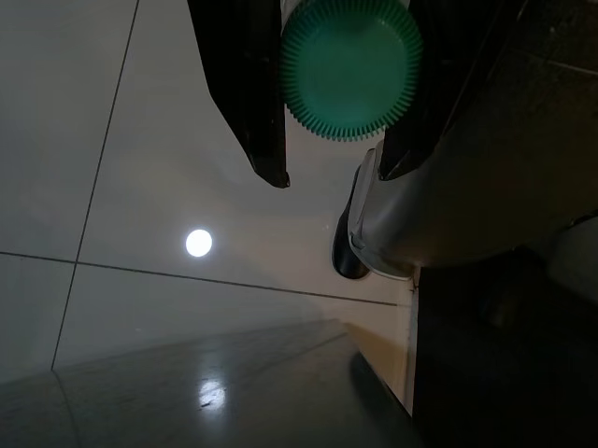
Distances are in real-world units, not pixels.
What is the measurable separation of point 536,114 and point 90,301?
672 millimetres

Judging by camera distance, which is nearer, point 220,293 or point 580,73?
point 580,73

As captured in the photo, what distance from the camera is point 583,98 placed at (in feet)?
0.31

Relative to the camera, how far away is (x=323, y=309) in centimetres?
63.5

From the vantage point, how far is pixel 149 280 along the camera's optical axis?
62.2 cm

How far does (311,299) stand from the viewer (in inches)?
24.99

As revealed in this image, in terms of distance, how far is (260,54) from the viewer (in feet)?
0.23

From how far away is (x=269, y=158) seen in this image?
9.5 centimetres

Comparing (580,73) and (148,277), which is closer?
(580,73)

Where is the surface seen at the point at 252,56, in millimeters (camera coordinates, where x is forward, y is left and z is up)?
(71, 9, 31)

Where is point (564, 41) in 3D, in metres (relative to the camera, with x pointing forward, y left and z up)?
(0.084, -0.059, 0.039)

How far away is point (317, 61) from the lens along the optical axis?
0.08 metres

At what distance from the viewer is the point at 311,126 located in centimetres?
8.7

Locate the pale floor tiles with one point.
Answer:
(141, 187)

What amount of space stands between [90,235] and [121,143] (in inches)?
6.28

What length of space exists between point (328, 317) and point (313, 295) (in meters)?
0.05

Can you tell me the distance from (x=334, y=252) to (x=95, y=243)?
0.39 metres

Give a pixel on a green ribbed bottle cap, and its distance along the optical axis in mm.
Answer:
[348,65], 78 mm
